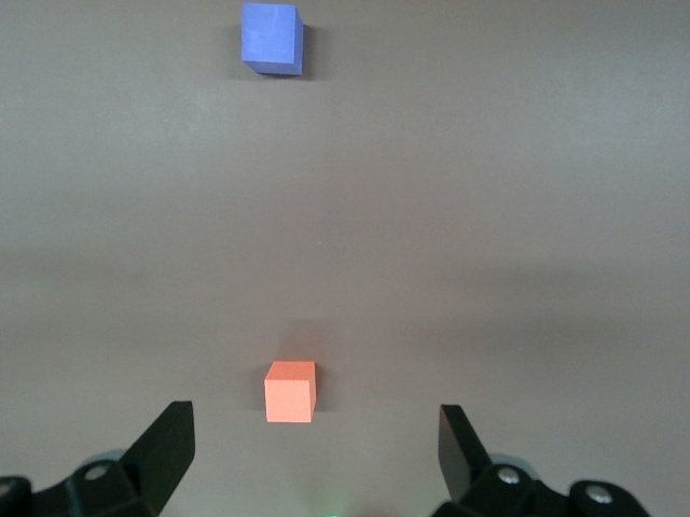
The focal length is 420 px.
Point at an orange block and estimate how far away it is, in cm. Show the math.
Location: (291, 379)
Edges: (290, 361), (290, 421)
Span in the image = 421 - 361 = 60 px
Physical span ≈ 8.2 cm
Distance from the camera = focal length * physical span / span in the image = 420 * 8.2 / 60 = 57.4 cm
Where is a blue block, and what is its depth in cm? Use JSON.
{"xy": [272, 26], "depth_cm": 45.9}
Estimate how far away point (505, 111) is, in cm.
52.5
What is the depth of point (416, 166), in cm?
54.4
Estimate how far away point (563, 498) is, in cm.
10.2
